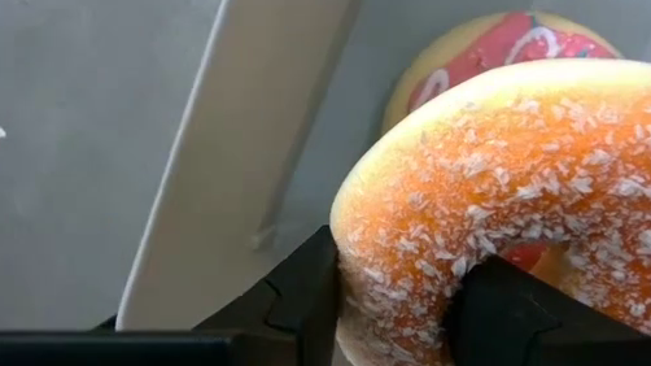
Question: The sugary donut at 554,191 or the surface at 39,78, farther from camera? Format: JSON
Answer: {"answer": "surface at 39,78"}

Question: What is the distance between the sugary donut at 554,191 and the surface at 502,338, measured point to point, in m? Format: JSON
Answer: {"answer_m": 0.032}

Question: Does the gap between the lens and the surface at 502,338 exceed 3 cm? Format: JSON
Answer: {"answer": true}

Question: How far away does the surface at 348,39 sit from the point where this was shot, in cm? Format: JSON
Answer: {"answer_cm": 16.5}

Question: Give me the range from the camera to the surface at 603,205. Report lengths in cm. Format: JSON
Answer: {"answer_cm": 7.8}

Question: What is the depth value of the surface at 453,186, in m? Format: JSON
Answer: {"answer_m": 0.084}

